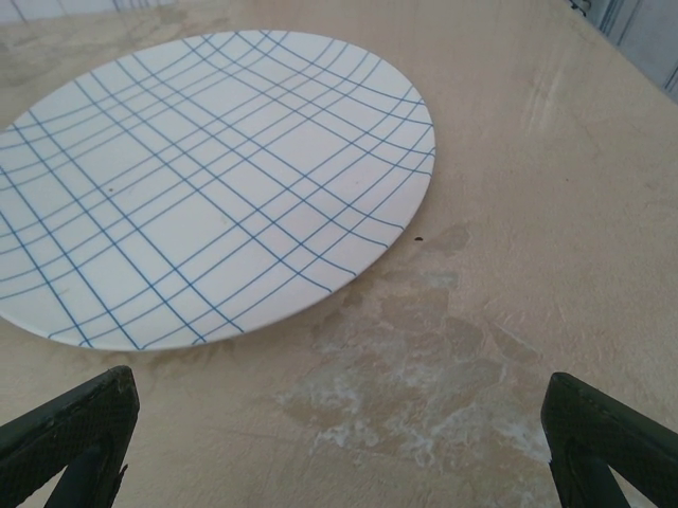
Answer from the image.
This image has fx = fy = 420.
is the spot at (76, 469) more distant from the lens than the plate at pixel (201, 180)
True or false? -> False
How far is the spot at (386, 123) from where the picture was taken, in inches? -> 9.5in
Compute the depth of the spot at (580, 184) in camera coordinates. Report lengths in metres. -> 0.210m
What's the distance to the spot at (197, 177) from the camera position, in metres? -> 0.225m
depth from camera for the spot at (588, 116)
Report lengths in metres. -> 0.244m
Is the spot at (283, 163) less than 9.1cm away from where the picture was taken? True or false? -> False
